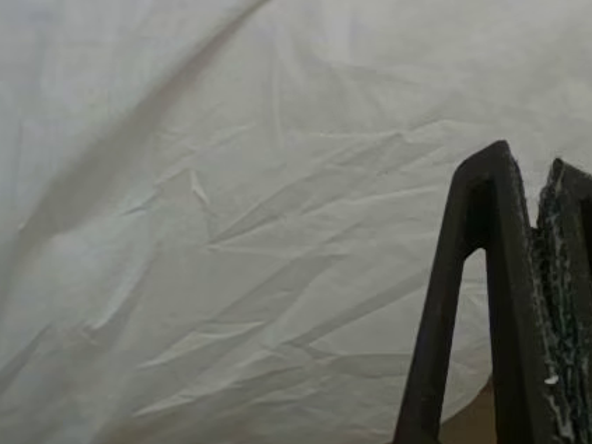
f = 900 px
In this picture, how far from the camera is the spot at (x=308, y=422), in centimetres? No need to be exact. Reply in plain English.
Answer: Close to 54 centimetres.
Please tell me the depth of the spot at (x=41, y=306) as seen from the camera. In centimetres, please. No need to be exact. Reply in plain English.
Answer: The camera is 54 centimetres from the spot at (x=41, y=306).
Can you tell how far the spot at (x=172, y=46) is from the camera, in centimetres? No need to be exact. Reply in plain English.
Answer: About 49 centimetres from the camera.
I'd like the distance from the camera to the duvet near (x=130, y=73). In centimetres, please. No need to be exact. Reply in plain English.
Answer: It's roughly 49 centimetres from the lens.
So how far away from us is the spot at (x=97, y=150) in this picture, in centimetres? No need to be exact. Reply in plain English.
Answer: The depth is 50 centimetres.
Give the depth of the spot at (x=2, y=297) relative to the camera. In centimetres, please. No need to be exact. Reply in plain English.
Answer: About 55 centimetres from the camera.
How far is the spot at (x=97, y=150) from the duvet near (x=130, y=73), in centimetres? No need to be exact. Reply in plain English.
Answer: It comes to 4 centimetres.
